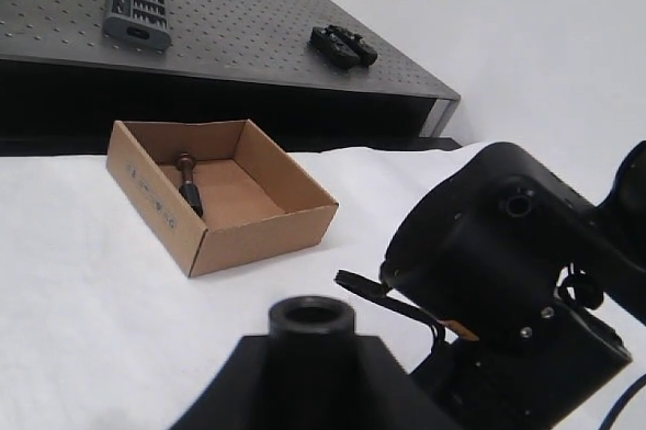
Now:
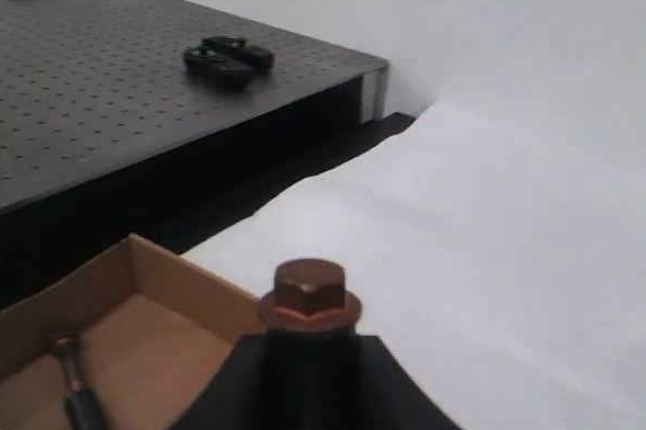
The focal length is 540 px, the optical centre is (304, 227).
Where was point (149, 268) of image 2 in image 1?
[249, 144]
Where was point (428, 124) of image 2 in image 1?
[470, 151]
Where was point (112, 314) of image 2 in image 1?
[215, 163]
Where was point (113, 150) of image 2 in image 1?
[248, 69]
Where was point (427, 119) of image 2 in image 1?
[471, 148]
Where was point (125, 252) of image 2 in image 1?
[240, 128]
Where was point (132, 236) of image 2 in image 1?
[248, 120]
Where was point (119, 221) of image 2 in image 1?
[231, 117]
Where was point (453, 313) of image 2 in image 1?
hidden
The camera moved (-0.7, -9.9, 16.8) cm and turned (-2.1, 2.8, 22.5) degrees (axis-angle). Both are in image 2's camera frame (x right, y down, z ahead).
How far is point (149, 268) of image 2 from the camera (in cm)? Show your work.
Match in image 1: (249, 144)
Lens distortion: small
Corrected for the turn = (249, 144) rotated by (2.1, -2.8, -22.5) degrees = (191, 156)
Disparity in y = 156 - 268 = -112 px
Pixels from centre = 156 - 227 = -71 px
Depth = (focal length * move down - pixels from centre * move ahead) / disparity = (540 * (-9.9) - (-71) * 16.8) / (-112) = (-5346 - (-1192.8)) / (-112) = -4153.2 / (-112) = 37.1 cm
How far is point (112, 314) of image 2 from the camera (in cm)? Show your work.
Match in image 1: (215, 163)
Lens distortion: small
Corrected for the turn = (215, 163) rotated by (2.1, -2.8, -22.5) degrees = (166, 187)
Disparity in y = 187 - 314 = -127 px
Pixels from centre = 187 - 227 = -40 px
Depth = (focal length * move down - pixels from centre * move ahead) / disparity = (540 * (-9.9) - (-40) * 16.8) / (-127) = (-5346 - (-672)) / (-127) = -4674 / (-127) = 36.8 cm
